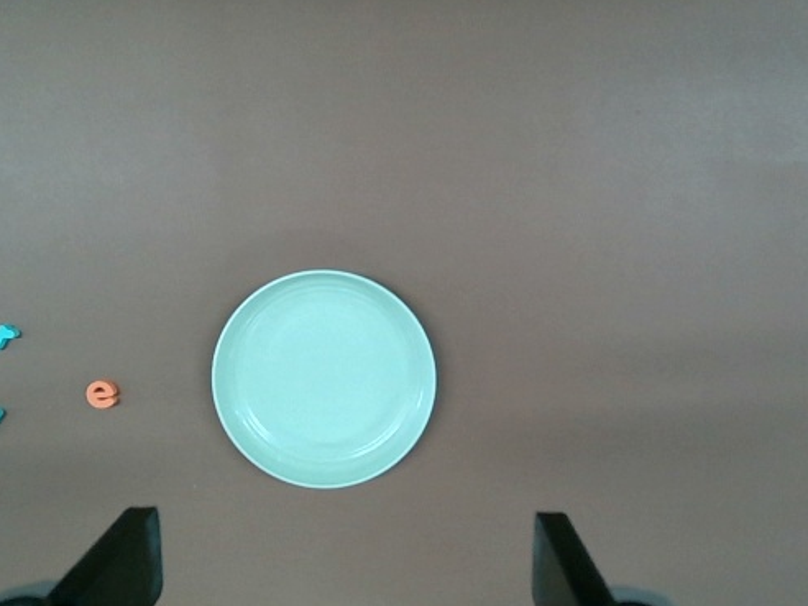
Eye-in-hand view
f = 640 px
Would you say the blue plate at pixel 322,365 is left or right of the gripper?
Left.

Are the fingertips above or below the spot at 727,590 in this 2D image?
Above.

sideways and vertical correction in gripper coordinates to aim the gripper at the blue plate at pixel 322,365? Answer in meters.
Left: 0.051 m; down: 0.053 m.

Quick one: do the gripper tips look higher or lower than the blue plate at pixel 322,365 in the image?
Lower.

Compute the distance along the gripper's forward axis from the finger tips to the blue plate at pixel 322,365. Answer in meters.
0.417 m.

